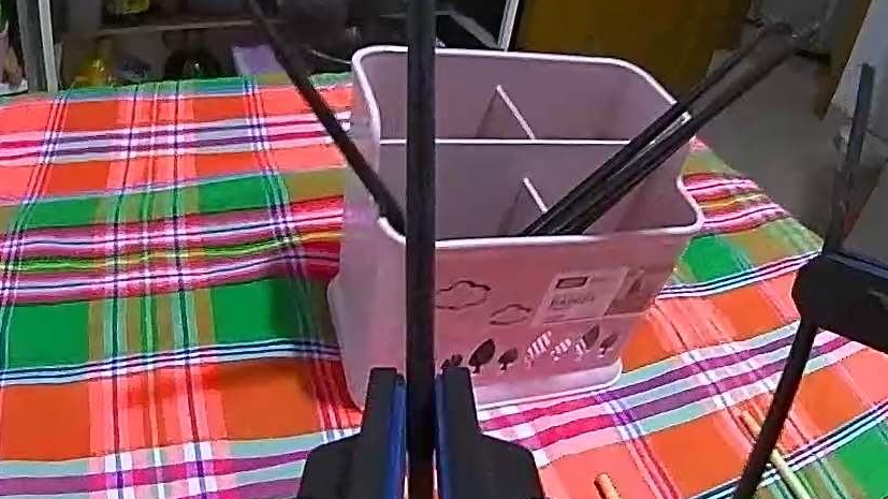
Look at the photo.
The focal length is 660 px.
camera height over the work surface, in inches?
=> 9.9 in.
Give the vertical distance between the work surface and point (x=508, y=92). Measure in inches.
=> 4.6 in.
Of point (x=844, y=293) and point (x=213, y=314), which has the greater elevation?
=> Point (x=844, y=293).
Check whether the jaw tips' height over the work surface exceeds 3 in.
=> Yep.
